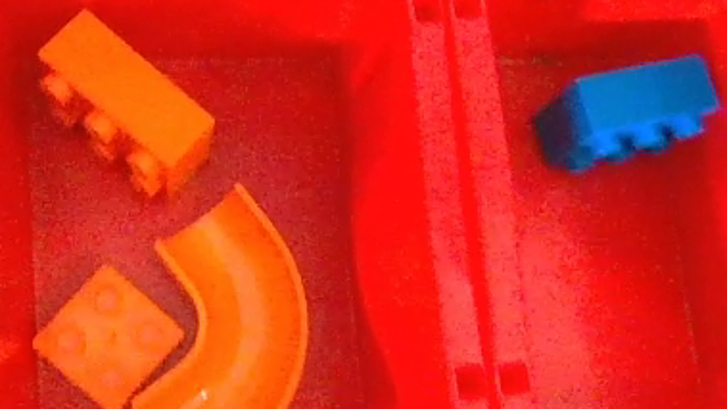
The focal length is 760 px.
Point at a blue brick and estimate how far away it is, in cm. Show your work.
Position in the image: (626, 112)
Edges: (614, 69), (636, 155)
Apparent span = sqrt((636 - 614)^2 + (155 - 69)^2) = 89 px
True span ≈ 2.9 cm
Distance = focal length * true span / apparent span = 760 * 2.9 / 89 = 24.8 cm
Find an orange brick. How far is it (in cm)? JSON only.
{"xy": [125, 100], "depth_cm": 20.3}
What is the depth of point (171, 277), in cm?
23.0
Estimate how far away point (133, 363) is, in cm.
21.6
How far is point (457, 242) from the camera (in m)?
0.171
